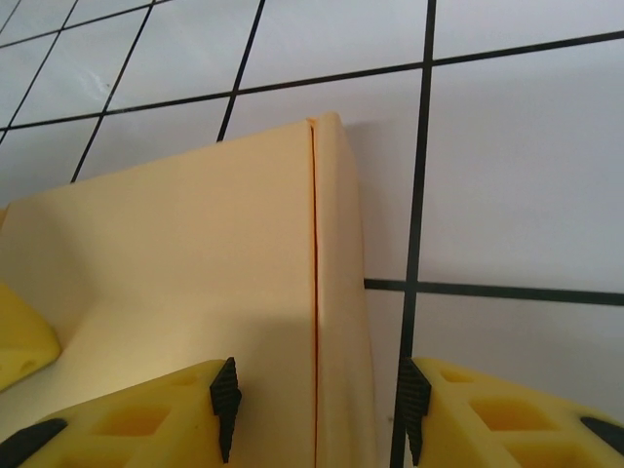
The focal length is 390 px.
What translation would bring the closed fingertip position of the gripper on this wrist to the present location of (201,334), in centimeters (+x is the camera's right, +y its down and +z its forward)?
(-3.2, -0.8, 1.3)

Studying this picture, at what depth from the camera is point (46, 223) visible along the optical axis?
0.15 meters

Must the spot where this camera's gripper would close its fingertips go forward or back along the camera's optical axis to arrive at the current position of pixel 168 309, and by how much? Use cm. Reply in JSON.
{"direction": "forward", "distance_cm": 2.0}

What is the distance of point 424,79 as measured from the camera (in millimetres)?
164

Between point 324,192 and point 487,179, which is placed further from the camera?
point 487,179

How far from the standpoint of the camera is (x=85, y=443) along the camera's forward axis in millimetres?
57

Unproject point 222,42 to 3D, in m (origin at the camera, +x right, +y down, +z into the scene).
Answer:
(-0.053, -0.117, 0.228)

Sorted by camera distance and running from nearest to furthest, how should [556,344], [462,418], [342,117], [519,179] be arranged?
1. [462,418]
2. [556,344]
3. [519,179]
4. [342,117]

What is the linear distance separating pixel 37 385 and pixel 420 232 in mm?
136

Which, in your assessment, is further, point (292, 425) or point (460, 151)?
point (460, 151)

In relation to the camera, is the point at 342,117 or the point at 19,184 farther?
the point at 19,184

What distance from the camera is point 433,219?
0.453 ft

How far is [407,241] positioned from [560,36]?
0.335ft

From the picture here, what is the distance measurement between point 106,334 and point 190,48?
0.628ft

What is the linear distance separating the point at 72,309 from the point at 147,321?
1.33 inches

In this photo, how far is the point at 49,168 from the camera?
0.24 m

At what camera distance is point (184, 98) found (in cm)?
22.0

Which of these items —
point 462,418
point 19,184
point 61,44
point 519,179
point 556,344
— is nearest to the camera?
point 462,418

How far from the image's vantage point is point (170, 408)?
6.8 cm

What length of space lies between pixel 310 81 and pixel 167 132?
0.280ft

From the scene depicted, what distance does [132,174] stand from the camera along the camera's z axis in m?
0.14

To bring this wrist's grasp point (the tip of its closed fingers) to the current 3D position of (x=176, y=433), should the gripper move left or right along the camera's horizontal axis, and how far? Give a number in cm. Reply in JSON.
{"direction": "left", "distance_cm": 2.3}

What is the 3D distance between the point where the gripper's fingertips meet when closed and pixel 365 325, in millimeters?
38

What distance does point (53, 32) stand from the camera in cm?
32.4

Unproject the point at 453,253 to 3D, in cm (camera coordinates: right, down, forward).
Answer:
(4.8, 0.5, 13.1)

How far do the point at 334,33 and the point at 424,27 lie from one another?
0.05 meters

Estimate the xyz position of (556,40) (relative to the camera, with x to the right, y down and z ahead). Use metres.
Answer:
(0.096, -0.077, 0.149)
